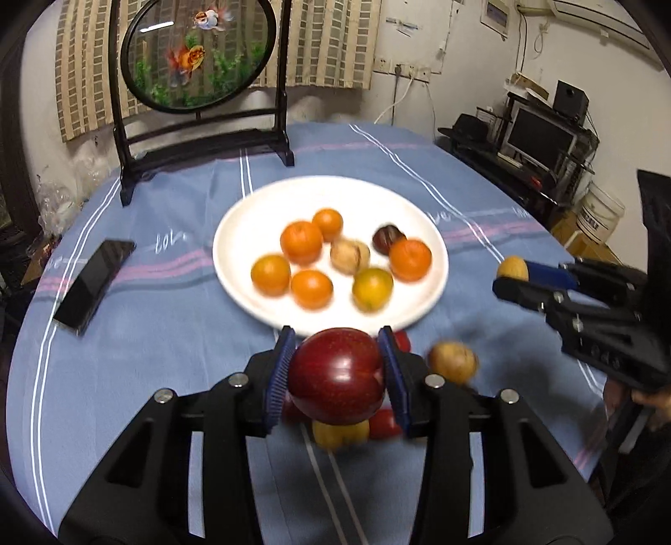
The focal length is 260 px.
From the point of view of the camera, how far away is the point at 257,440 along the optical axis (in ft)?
0.491

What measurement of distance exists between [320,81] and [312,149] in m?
0.556

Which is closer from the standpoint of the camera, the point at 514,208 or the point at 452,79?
the point at 514,208

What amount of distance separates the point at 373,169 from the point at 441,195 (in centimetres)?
13.8

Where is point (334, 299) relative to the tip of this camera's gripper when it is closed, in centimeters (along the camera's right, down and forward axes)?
(0.0, -0.2, 11.7)

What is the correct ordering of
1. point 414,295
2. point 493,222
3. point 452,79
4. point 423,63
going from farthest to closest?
point 452,79 > point 423,63 > point 493,222 > point 414,295

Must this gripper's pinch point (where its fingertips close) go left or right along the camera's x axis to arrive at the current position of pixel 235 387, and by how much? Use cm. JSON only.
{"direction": "left", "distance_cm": 3.1}

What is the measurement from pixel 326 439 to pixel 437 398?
108 mm

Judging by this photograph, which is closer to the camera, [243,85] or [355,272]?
[355,272]

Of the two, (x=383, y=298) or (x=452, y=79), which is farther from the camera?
(x=452, y=79)

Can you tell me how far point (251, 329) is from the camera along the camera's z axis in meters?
0.219

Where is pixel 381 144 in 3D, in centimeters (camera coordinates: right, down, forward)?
(10.8, -28.6, 55.5)

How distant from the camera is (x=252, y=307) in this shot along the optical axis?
0.643 ft

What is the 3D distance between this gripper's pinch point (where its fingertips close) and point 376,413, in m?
0.078

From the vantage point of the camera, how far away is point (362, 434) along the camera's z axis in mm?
139

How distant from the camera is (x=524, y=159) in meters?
1.156

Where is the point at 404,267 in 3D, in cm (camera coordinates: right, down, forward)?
(6.9, 0.2, 25.2)

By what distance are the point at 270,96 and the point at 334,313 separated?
1073mm

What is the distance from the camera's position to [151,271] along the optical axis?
0.815ft

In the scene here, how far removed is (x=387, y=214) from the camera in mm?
343

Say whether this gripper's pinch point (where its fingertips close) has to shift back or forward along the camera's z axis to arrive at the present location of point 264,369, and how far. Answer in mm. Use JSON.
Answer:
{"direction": "back", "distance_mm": 47}

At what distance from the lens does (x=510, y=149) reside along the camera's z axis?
1235 millimetres

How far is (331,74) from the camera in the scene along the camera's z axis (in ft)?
2.650

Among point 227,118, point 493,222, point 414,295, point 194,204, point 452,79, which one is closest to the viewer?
point 414,295

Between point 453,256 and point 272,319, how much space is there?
0.789 ft

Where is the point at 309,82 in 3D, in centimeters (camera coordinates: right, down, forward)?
(-10.9, -76.7, 88.0)

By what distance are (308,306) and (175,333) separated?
0.427 feet
